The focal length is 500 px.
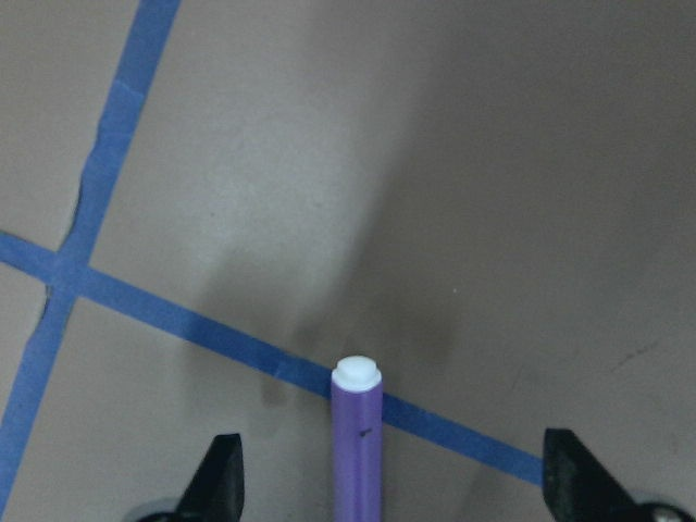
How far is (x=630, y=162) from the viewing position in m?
0.146

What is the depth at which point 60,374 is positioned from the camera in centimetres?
16.2

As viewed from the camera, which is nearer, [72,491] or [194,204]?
[194,204]

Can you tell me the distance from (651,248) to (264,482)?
14.6 cm

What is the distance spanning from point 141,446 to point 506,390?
0.122 metres

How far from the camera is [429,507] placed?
0.577 feet

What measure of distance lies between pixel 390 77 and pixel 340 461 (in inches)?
4.60

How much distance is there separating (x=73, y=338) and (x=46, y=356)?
11 mm

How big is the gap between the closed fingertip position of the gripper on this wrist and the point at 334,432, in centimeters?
1.8

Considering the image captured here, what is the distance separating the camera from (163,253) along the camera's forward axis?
0.152 meters

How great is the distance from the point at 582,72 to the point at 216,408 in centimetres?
15.0

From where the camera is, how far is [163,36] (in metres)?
0.137

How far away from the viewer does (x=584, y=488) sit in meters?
0.120

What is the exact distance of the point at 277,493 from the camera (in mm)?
174

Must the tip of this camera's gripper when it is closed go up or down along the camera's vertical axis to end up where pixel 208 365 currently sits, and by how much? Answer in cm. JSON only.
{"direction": "up", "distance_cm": 2.4}

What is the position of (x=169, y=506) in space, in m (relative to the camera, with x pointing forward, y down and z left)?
(0.175, 0.085, 0.063)

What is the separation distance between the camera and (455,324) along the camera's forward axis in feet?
0.520

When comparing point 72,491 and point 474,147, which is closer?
point 474,147

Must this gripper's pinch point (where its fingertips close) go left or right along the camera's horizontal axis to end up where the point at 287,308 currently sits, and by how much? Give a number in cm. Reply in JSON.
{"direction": "left", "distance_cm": 3.2}

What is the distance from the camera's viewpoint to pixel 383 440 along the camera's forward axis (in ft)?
0.554

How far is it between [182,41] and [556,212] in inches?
4.60

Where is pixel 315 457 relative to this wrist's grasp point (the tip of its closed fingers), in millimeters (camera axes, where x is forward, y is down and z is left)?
(10, 8, 24)

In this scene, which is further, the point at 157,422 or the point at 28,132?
the point at 157,422

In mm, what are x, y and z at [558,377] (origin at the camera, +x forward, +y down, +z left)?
(163, 37, -67)

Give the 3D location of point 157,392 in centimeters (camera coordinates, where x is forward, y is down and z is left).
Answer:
(16.4, 4.2, 6.3)
